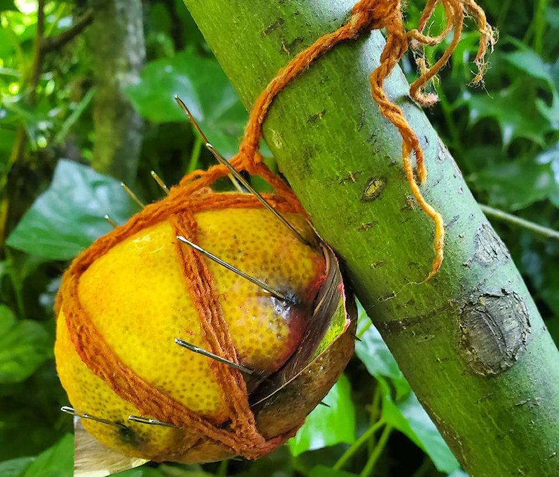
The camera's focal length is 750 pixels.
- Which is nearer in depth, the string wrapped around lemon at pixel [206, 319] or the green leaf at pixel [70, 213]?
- the string wrapped around lemon
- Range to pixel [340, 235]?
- about 18.4 centimeters
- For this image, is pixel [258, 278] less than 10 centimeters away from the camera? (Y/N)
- N
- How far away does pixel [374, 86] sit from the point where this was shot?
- about 17.4 centimeters
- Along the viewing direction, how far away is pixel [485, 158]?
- about 39.5 centimeters
